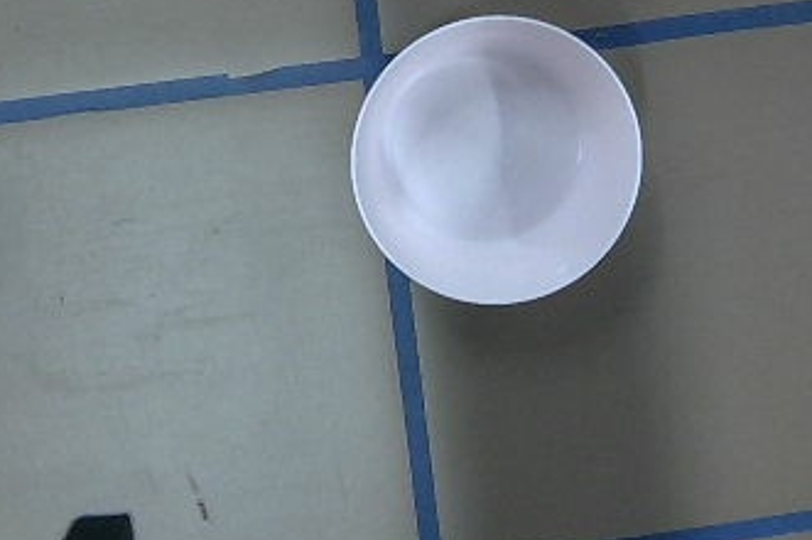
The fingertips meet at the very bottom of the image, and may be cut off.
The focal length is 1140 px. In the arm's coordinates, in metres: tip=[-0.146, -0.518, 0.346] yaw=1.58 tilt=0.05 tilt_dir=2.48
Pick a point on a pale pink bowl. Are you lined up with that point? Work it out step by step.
Pale pink bowl: pixel (496, 158)
Spot straight below the gripper: (398, 197)
Offset right in the picture ~ 0.044 m
Offset up in the picture ~ 0.016 m
Picture right, in the arm's axes = (cos(yaw), sin(yaw)) = (cos(1.58), sin(1.58)) = (-0.009, 1.000)
Picture up, in the arm's axes = (-sin(yaw), cos(yaw)) = (-1.000, -0.009)
Move = offset right * picture right + offset up * picture up = 0.044 * (-0.009, 1.000) + 0.016 * (-1.000, -0.009) = (-0.016, 0.044) m
Goal = tip + move = (-0.146, -0.518) + (-0.016, 0.044) = (-0.162, -0.474) m
Length of the move = sqrt((-0.016)**2 + 0.044**2) = 0.047 m
Lined up (within 0.02 m)? 0.047 >= 0.02, so no
